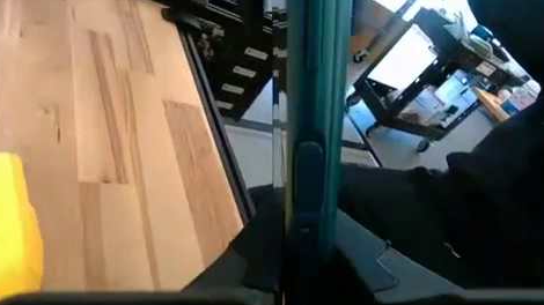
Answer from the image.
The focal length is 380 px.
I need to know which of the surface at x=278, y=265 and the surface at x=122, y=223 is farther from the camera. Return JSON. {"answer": "surface at x=122, y=223"}
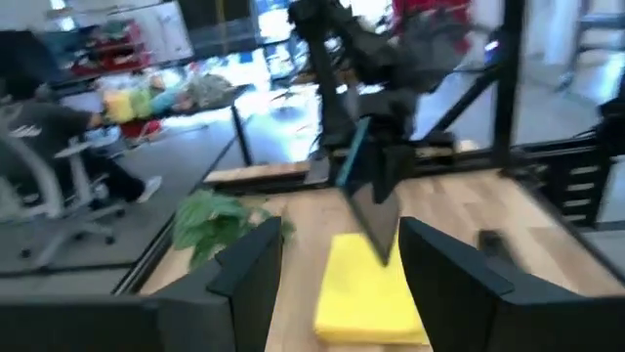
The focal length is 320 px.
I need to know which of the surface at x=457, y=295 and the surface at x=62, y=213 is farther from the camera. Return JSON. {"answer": "surface at x=62, y=213"}
